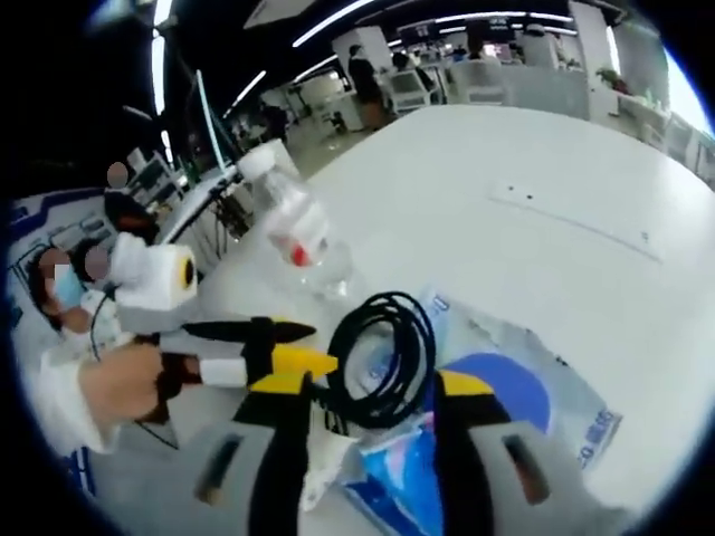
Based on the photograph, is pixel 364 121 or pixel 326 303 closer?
pixel 326 303

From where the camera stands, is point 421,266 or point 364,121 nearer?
point 421,266

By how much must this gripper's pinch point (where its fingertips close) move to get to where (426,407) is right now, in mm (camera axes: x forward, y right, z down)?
(3, 27, 33)

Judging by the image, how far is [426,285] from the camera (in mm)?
236

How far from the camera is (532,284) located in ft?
0.62

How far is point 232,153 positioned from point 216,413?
0.53m

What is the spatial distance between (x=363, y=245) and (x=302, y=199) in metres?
0.14

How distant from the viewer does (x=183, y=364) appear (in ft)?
0.38

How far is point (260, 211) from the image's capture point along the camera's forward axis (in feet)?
0.60

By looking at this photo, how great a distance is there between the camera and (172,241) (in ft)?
1.09

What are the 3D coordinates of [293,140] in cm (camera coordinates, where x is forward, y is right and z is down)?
(442.6, -163.9, -291.4)

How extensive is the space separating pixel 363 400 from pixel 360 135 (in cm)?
400.9

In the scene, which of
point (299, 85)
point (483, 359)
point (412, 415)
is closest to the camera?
point (412, 415)

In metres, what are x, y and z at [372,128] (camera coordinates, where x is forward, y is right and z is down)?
(3.186, 0.085, -2.233)

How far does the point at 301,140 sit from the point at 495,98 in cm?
416.0

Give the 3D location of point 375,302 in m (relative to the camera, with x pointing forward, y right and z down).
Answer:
(0.227, 0.009, 0.030)

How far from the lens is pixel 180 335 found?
12.5 cm

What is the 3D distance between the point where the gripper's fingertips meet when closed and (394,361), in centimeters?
3.3

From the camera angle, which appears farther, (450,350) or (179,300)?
(450,350)

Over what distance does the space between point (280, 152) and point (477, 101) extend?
6.286 feet

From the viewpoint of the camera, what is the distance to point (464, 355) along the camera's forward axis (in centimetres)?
16.2

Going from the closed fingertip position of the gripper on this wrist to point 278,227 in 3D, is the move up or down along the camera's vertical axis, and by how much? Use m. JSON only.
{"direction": "up", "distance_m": 0.093}

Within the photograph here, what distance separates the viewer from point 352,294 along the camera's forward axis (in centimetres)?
26.3

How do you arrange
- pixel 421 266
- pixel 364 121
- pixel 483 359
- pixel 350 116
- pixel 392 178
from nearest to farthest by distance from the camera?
pixel 483 359 < pixel 421 266 < pixel 392 178 < pixel 364 121 < pixel 350 116

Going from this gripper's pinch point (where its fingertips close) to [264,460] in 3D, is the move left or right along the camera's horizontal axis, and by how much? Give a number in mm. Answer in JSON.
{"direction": "left", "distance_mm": 40}

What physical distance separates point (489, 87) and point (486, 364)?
2.46m

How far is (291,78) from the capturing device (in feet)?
12.60
